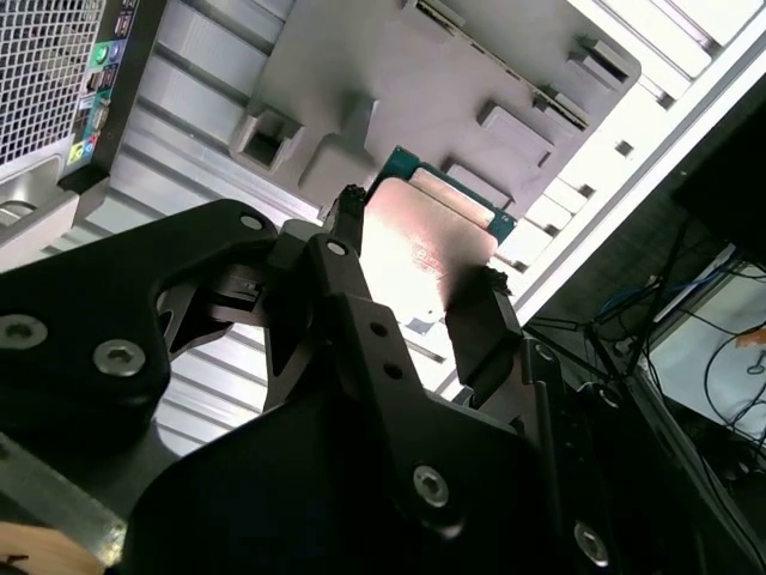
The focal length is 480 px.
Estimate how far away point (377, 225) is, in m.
0.142
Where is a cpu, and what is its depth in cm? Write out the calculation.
Position in the image: (421, 240)
Edges: (364, 207), (463, 275)
Apparent span = √((463 − 364)² + (275 − 207)²) = 120 px
True span ≈ 3.8 cm
Depth = focal length × true span ÷ apparent span = 480 × 3.8 ÷ 120 = 15.2 cm
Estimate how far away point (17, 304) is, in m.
0.063
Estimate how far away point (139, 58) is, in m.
0.306
